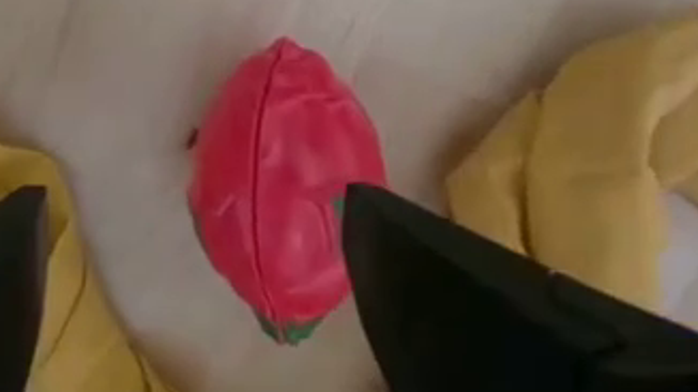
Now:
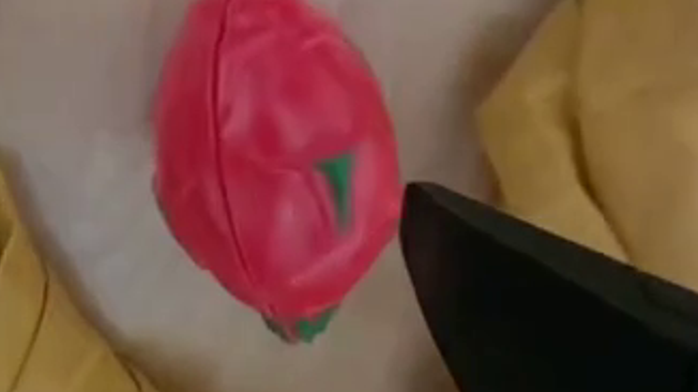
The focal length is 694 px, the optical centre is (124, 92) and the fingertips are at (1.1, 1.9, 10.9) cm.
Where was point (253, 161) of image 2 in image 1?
[279, 193]
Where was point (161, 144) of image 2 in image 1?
[202, 169]
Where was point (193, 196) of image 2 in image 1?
[227, 213]
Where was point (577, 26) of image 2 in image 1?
[534, 119]
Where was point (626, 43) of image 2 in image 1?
[569, 139]
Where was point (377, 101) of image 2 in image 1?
[378, 158]
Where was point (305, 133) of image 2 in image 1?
[321, 177]
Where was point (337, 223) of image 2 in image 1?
[334, 248]
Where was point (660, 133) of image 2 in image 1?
[587, 214]
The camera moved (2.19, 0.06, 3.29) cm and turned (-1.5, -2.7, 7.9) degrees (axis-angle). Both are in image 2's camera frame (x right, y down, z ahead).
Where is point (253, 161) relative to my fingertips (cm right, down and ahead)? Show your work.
In image 1: (279, 193)
Lens distortion: small
Corrected for the turn = (279, 193) rotated by (1.5, 2.7, -7.9) degrees = (324, 151)
Parallax in x = 324 − 253 = 71 px
Pixels from centre = 324 − 124 = 200 px
Depth = (focal length × move right − pixels from centre × move ahead) / parallax = (694 × 2.19 − 200 × 3.29) / 71 = (1519.86 − 658) / 71 = 861.86 / 71 = 12.1 cm
Right of the camera = (x − centre x) × depth / focal length = (253 − 124) × 12.1 / 694 = 2.2 cm
Down from the camera = (y − centre y) × depth / focal length = (161 − 92) × 12.1 / 694 = 1.2 cm
From the fingertips = (right, down, depth) − fingertips = (2.2, 1.2, 12.1) − (1.1, 1.9, 10.9) = (1.1, -0.7, 1.2) cm
Is that point where the fingertips would close? maybe
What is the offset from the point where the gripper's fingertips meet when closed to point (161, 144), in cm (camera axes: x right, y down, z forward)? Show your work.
In image 1: (202, 169)
Lens distortion: small
Corrected for the turn = (202, 169) rotated by (1.5, 2.7, -7.9) degrees = (244, 137)
Parallax in x = 244 − 161 = 83 px
Pixels from centre = 244 − 124 = 120 px
Depth = (focal length × move right − pixels from centre × move ahead) / parallax = (694 × 2.19 − 120 × 3.29) / 83 = (1519.86 − 394.8) / 83 = 1125.06 / 83 = 13.6 cm
Right of the camera = (x − centre x) × depth / focal length = (161 − 124) × 13.6 / 694 = 0.7 cm
Down from the camera = (y − centre y) × depth / focal length = (144 − 92) × 13.6 / 694 = 1.0 cm
From the fingertips = (right, down, depth) − fingertips = (0.7, 1.0, 13.6) − (1.1, 1.9, 10.9) = (-0.4, -0.9, 2.7) cm
Is that point where the fingertips would close? no
